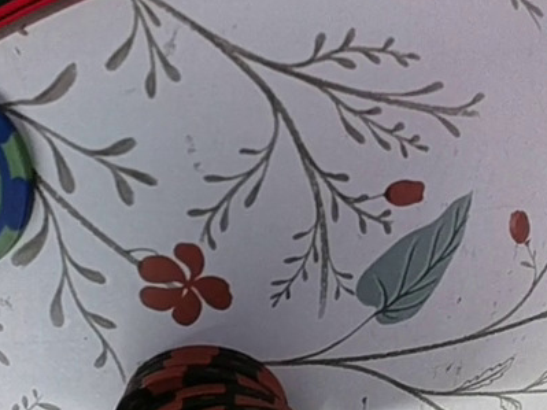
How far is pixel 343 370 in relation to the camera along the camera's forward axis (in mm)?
102

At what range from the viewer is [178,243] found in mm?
91

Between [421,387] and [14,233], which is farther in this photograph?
[421,387]

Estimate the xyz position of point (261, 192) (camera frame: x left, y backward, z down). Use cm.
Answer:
(0.2, -9.0, -0.2)

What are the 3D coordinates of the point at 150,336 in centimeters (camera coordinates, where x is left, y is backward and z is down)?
(2.6, -9.5, 2.8)

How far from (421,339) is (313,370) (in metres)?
0.026

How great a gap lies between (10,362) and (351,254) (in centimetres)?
8.2

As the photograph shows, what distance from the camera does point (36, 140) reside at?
83mm

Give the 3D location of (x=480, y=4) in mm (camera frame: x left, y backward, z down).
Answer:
(-43, -85, -41)

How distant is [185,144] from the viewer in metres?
0.086

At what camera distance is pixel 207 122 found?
0.280ft

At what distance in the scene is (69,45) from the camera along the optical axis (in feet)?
0.259

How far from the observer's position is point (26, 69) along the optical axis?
79 millimetres

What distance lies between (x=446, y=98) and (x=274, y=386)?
7.1 centimetres

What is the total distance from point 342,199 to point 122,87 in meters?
0.047

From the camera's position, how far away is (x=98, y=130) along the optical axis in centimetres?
8.3

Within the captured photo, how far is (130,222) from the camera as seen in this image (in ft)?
0.290

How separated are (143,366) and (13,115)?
0.060 m

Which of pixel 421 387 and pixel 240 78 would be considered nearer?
pixel 240 78

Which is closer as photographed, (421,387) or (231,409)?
(231,409)

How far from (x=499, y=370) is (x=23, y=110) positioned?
0.127 metres
